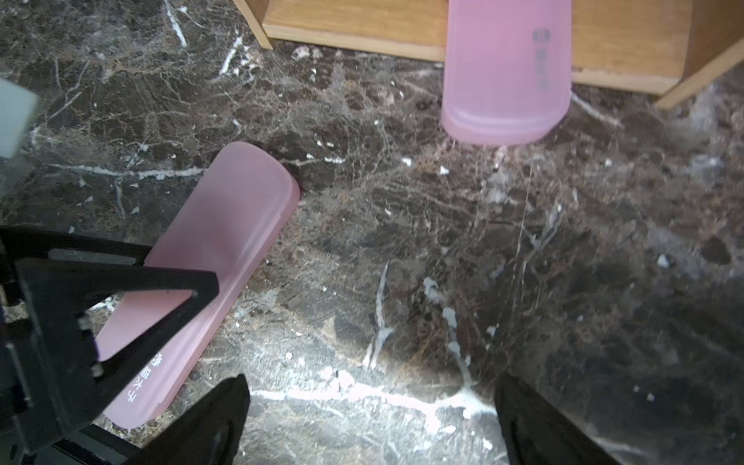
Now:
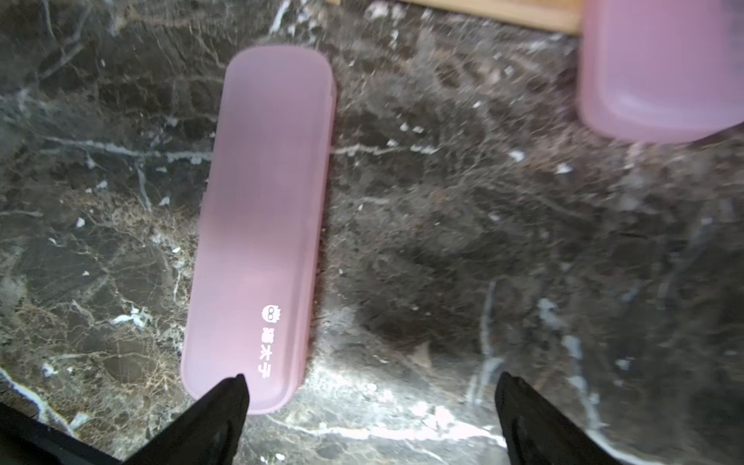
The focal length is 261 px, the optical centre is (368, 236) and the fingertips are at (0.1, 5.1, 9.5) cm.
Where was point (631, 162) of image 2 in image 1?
[498, 162]
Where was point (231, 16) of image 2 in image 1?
[192, 62]
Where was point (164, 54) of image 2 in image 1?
[140, 95]
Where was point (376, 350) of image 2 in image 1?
[293, 325]
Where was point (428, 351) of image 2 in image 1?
[334, 324]
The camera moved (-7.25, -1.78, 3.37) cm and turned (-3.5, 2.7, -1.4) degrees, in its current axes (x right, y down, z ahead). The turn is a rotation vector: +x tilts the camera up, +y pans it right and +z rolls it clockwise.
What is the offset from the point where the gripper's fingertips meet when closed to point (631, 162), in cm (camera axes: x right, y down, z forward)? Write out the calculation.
Same point in image 1: (498, 162)
Lens distortion: small
With the camera's turn undone = (498, 162) rotated by (3.5, -2.7, 1.4) degrees = (487, 149)
Parallax in x = 487 - 631 = -144 px
Pixels from centre = 487 - 368 = 119 px
Depth = (focal length * move right - pixels from centre * move ahead) / parallax = (261 * (-7.25) - 119 * 3.37) / (-144) = (-1892.25 - 401.03) / (-144) = -2293.28 / (-144) = 15.9 cm
Right of the camera: about 16.1 cm
Down from the camera: about -4.3 cm
From the fingertips = (right, down, depth) - fingertips = (16.1, -4.3, 15.9) - (0.1, 5.1, 9.5) = (16.0, -9.4, 6.4) cm
Would closing now pinch that exact spot? no
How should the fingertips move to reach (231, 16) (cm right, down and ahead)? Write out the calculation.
Same point in image 1: (192, 62)
Lens distortion: small
With the camera's turn undone = (192, 62) rotated by (3.5, -2.7, 1.4) degrees = (170, 26)
Parallax in x = 170 - 231 = -61 px
Pixels from centre = 170 - 368 = -198 px
Depth = (focal length * move right - pixels from centre * move ahead) / parallax = (261 * (-7.25) - (-198) * 3.37) / (-61) = (-1892.25 - (-667.26)) / (-61) = -1224.99 / (-61) = 20.1 cm
Right of the camera: about -10.6 cm
Down from the camera: about -15.9 cm
From the fingertips = (right, down, depth) - fingertips = (-10.6, -15.9, 20.1) - (0.1, 5.1, 9.5) = (-10.7, -21.0, 10.6) cm
Would closing now pinch that exact spot? no
